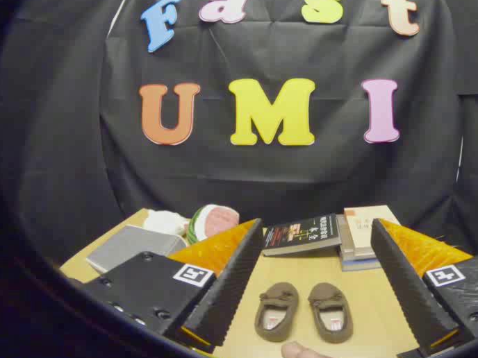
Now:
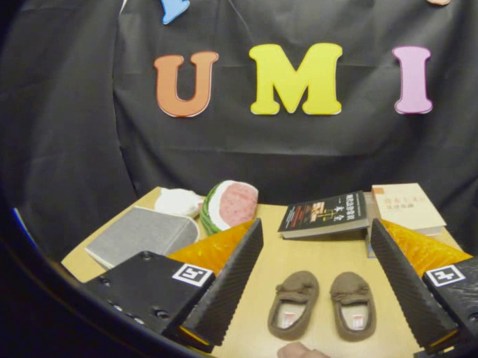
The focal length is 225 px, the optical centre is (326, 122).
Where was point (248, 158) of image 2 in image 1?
[228, 185]
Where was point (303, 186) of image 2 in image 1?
[279, 211]
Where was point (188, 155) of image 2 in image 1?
[172, 180]
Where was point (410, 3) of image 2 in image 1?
[379, 35]
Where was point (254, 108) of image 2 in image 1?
[233, 139]
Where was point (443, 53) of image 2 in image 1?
[411, 83]
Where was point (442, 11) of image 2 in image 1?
[411, 41]
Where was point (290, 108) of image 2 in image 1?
[267, 139]
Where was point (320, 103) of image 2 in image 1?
[295, 134]
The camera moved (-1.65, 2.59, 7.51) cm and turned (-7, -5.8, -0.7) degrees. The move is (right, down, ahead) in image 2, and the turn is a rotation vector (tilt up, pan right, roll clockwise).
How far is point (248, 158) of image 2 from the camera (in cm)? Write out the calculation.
In image 1: (228, 185)
Lens distortion: too large to triangulate
Depth ≈ 87.2 cm
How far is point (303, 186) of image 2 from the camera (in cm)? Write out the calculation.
In image 1: (279, 211)
Lens distortion: too large to triangulate
Depth ≈ 89.9 cm
